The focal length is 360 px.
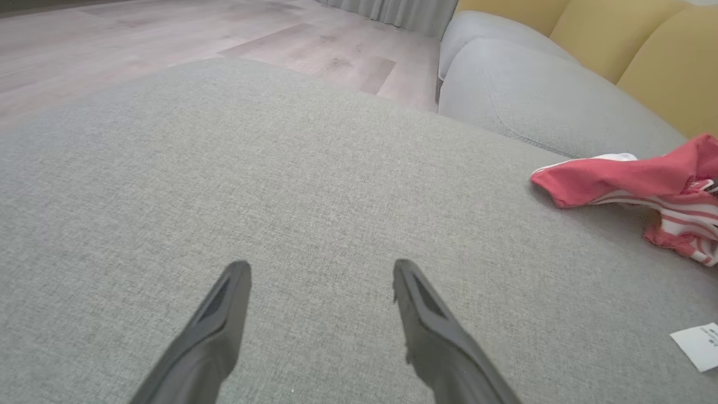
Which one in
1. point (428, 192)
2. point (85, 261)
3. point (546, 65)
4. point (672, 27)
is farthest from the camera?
point (672, 27)

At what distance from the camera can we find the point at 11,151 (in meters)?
0.214

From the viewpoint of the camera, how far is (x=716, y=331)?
0.234 meters

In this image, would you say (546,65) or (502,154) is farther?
(546,65)

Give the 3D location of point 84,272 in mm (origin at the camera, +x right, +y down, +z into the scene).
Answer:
(-133, 33, 157)

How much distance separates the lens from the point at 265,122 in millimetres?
309

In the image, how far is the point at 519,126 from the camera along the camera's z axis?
663 millimetres

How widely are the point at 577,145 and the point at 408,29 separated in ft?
10.707

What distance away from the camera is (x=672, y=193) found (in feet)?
0.885

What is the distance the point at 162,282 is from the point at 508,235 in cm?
22.0

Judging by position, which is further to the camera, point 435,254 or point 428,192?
point 428,192

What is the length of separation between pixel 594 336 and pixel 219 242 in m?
0.215

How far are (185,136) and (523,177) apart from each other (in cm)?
28.9

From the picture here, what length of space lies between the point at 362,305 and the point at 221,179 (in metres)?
0.125

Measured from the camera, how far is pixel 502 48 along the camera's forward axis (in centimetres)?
126.7

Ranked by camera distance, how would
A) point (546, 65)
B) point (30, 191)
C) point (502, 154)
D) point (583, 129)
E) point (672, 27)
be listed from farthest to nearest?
1. point (672, 27)
2. point (546, 65)
3. point (583, 129)
4. point (502, 154)
5. point (30, 191)

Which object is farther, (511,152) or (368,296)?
(511,152)

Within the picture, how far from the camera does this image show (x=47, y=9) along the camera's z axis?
1.536 m

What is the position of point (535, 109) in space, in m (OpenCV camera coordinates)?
(0.319, -0.167, 0.708)

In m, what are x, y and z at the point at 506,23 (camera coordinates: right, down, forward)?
(0.789, -0.956, 2.112)

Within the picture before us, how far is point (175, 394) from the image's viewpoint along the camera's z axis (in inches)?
2.32

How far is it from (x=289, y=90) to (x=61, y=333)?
317 millimetres

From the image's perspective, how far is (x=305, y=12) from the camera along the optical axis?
2.940 m
